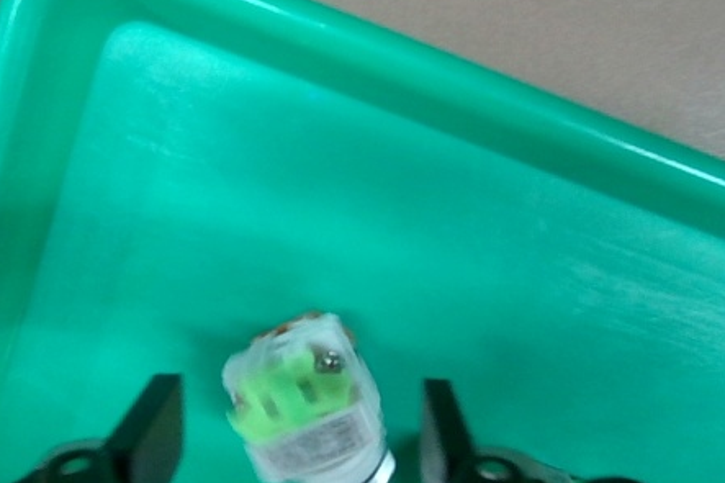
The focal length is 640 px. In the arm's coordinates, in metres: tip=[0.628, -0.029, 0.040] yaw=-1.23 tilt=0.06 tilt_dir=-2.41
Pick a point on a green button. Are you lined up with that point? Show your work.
Green button: at (310, 418)
Spot straight below the gripper: (302, 407)
Error right in the image ≈ 0.002 m
Error up in the image ≈ -0.003 m
Image right, in the arm's axes = (cos(yaw), sin(yaw)) = (cos(-1.23), sin(-1.23)) = (0.334, -0.942)
Image up, in the arm's axes = (-sin(yaw), cos(yaw)) = (0.942, 0.334)
Move = error right × image right + error up × image up = 0.002 × (0.334, -0.942) + (-0.003) × (0.942, 0.334) = (-0.002, -0.003) m
Target = tip + move = (0.628, -0.029) + (-0.002, -0.003) = (0.626, -0.032) m
Length of the move = √((-0.002)² + (-0.003)²) = 0.004 m
Lined up (within 0.02 m)? 0.004 < 0.02, so yes
